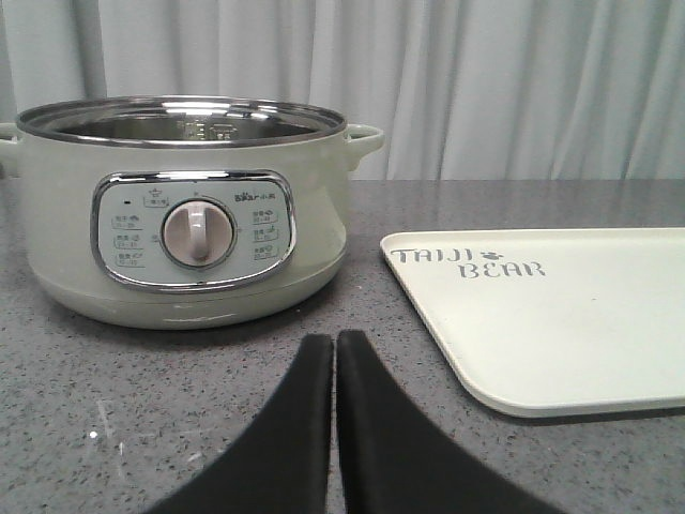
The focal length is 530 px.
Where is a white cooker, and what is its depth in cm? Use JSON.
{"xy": [177, 211], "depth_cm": 30.4}
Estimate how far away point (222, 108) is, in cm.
51.5
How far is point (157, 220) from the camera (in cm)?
30.7
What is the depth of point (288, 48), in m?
0.735
